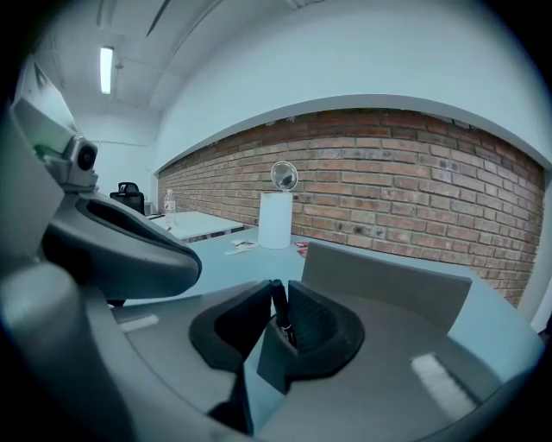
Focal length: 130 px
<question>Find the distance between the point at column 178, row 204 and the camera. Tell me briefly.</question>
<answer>It's roughly 1.615m from the lens.</answer>
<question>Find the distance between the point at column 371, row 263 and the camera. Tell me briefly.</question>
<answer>It's roughly 0.092m from the lens.</answer>
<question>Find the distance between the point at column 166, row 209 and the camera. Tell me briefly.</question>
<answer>It's roughly 0.618m from the lens.</answer>
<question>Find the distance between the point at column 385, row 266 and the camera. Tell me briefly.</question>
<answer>It's roughly 0.085m from the lens.</answer>
